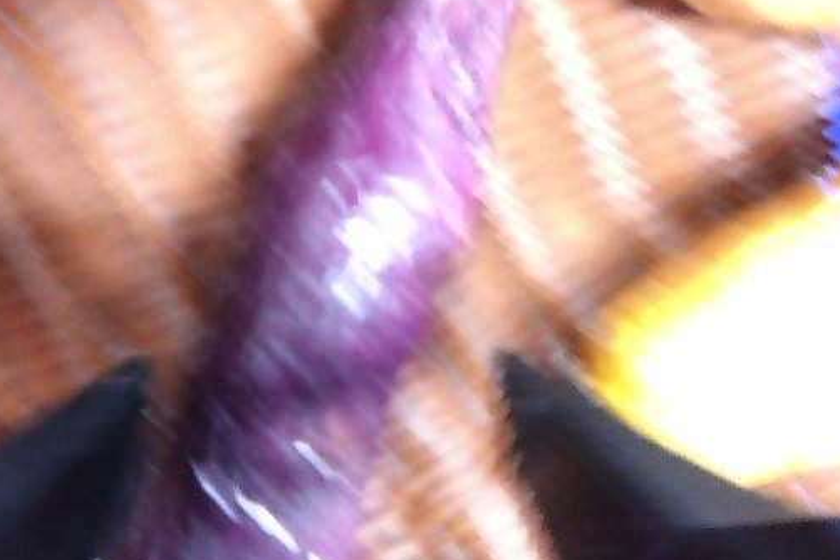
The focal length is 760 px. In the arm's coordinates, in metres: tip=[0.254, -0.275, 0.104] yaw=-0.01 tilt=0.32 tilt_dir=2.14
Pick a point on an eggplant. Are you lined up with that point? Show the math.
Eggplant: at (362, 240)
Going straight down, the gripper lands at: (334, 360)
Error right in the image ≈ 0.005 m
Error up in the image ≈ 0.022 m
Image right, in the arm's axes = (cos(yaw), sin(yaw)) = (cos(-0.01), sin(-0.01)) = (1.000, -0.010)
Image up, in the arm's axes = (-sin(yaw), cos(yaw)) = (0.010, 1.000)
Move = error right * image right + error up * image up = 0.005 * (1.000, -0.010) + 0.022 * (0.010, 1.000) = (0.005, 0.022) m
Target = tip + move = (0.254, -0.275) + (0.005, 0.022) = (0.259, -0.253) m
Distance to move = sqrt(0.005^2 + 0.022^2) = 0.023 m
Lined up (within 0.02 m)? 0.023 >= 0.02, so no
